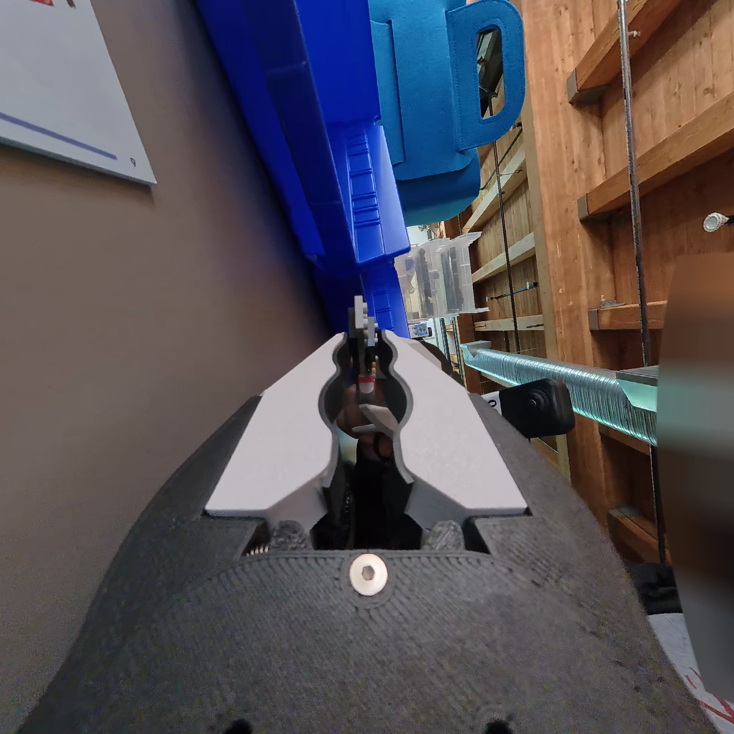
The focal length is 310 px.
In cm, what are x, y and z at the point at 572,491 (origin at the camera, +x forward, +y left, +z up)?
(6.7, -4.5, -2.7)

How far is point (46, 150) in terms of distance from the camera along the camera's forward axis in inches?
2.74

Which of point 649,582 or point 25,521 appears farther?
point 649,582

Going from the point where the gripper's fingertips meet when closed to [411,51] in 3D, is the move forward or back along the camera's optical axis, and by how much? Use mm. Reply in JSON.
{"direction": "forward", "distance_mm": 309}

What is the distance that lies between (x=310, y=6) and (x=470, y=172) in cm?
30.1

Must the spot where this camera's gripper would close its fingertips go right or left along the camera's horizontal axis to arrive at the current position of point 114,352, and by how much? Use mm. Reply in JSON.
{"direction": "left", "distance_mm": 67}

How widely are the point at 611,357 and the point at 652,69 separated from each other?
8.582 feet

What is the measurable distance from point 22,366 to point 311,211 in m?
0.211

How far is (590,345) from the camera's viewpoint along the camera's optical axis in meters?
3.544

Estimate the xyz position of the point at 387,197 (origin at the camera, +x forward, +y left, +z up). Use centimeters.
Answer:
(32.9, -2.2, 18.0)

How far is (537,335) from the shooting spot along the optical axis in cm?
488.9

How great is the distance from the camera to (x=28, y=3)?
0.071 metres

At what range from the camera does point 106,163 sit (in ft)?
0.281

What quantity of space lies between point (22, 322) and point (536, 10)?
5.315 m

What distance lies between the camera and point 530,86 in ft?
11.025

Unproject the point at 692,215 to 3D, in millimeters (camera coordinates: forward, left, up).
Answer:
(2484, -2622, 1223)

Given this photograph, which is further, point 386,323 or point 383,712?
point 386,323

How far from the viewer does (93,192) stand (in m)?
0.082

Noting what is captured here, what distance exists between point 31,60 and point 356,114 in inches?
17.53

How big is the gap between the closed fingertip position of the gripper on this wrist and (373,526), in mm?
266

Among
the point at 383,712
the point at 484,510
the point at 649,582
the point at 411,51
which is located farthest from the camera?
the point at 411,51

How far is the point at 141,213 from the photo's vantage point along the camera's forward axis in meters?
0.099

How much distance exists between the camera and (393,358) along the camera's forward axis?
0.113 metres

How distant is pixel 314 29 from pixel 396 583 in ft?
1.677

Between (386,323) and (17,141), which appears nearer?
(17,141)

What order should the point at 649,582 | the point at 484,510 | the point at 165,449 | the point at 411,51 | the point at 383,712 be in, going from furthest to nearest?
the point at 411,51, the point at 649,582, the point at 165,449, the point at 484,510, the point at 383,712

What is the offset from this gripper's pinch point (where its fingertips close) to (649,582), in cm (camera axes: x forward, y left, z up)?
(17.4, -29.9, -24.5)
